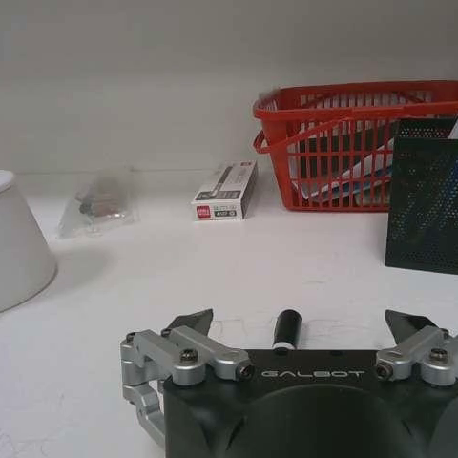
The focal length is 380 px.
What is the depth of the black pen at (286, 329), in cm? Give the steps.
Real size ≈ 1.6 cm
Endpoints: (275, 328), (300, 332)
Apparent size = √((300 - 275)² + (332 - 328)²) = 25 px
Distance = focal length × real size / apparent size = 380 × 1.6 / 25 = 24.3 cm
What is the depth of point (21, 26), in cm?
52.4
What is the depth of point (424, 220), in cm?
28.8
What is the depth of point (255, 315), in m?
0.273
